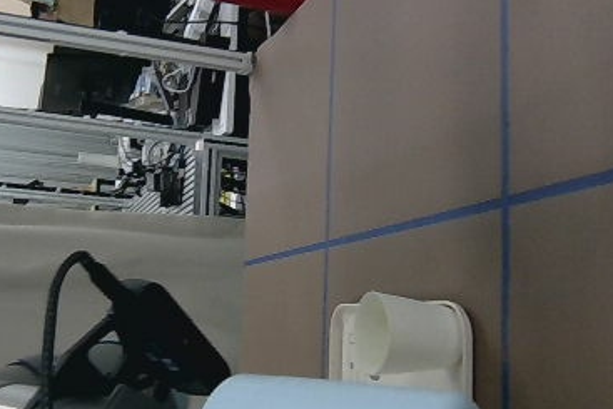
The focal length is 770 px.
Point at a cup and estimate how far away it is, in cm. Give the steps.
Location: (403, 334)
Edge pixels: (353, 333), (461, 333)
Apparent size = 461 - 353 = 108 px
Real size ≈ 10.2 cm
Distance from the camera = focal length × real size / apparent size = 770 × 10.2 / 108 = 72.7 cm
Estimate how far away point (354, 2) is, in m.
1.031
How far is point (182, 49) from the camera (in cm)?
141.6
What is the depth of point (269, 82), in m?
1.378
